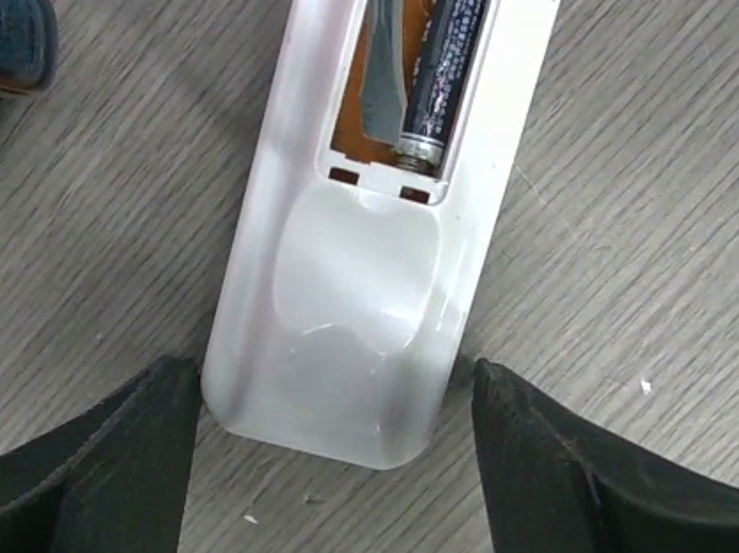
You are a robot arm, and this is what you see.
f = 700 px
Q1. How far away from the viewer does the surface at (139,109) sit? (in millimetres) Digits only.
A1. 144

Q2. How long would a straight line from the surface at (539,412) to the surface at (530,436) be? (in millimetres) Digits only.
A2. 6

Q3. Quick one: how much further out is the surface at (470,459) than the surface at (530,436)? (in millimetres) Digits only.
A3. 51

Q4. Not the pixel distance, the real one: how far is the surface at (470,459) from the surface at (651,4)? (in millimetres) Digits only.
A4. 105

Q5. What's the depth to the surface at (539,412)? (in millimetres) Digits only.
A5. 111

